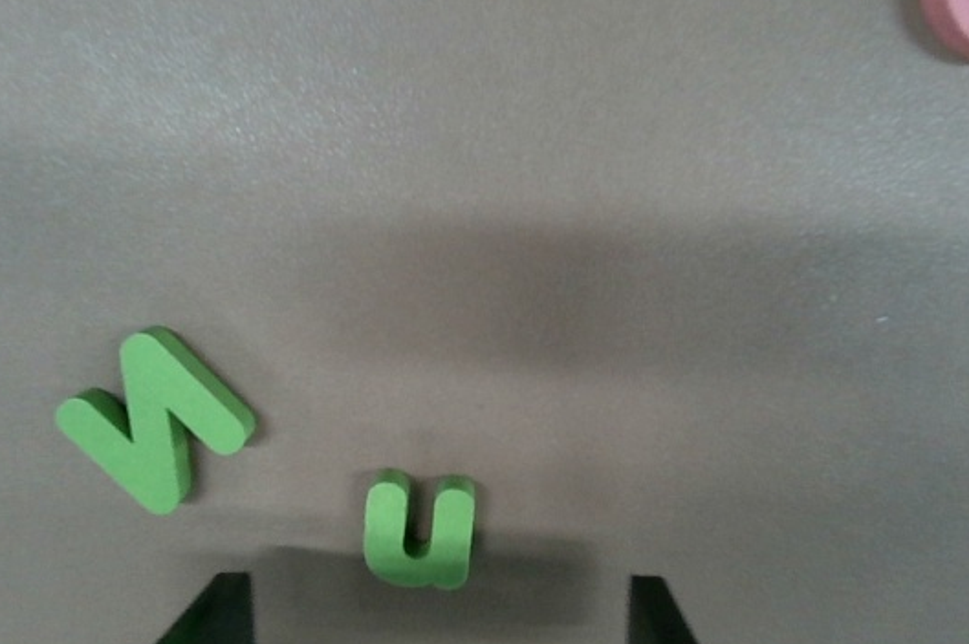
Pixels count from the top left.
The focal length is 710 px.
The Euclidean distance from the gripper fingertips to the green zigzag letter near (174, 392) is 78 millimetres.
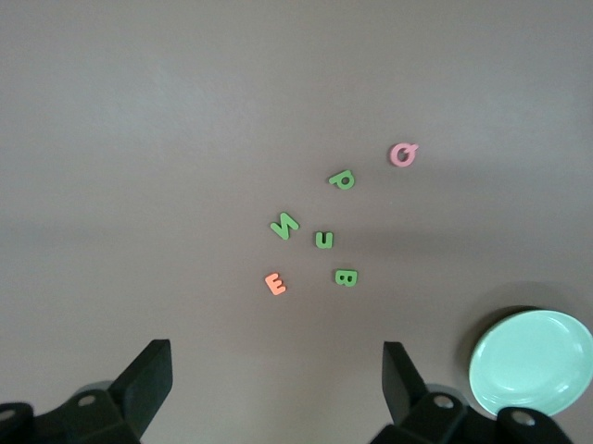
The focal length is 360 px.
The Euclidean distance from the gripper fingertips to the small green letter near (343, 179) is 375 millimetres.
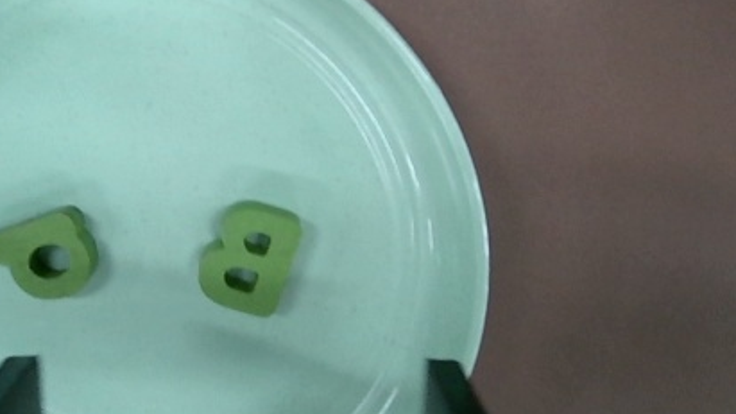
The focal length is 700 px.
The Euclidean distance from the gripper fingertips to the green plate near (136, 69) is 91 millimetres.
